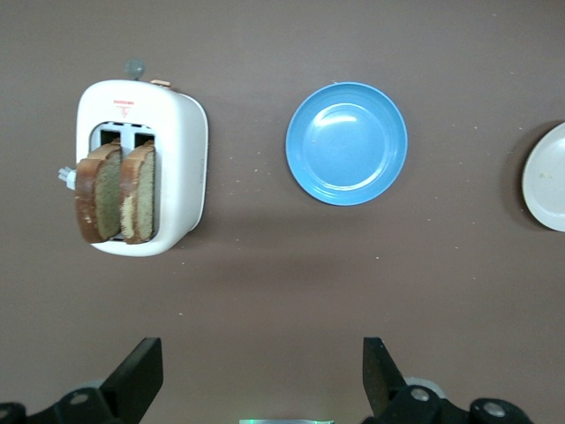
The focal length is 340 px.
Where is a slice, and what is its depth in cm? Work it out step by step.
Location: (138, 167)
Opposite edges: (137, 147), (137, 243)
Size in the image = 243 - 147 = 96 px
Actual size ≈ 11.0 cm
Distance from the camera = focal length * actual size / size in the image = 340 * 11.0 / 96 = 39.0 cm
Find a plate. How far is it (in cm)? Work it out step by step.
Location: (346, 134)
Opposite edges: (346, 82), (346, 205)
Size in the image = 205 - 82 = 123 px
Actual size ≈ 19.8 cm
Distance from the camera = focal length * actual size / size in the image = 340 * 19.8 / 123 = 54.7 cm
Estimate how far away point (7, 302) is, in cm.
62.7
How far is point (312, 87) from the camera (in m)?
0.56
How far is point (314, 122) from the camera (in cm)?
56.3
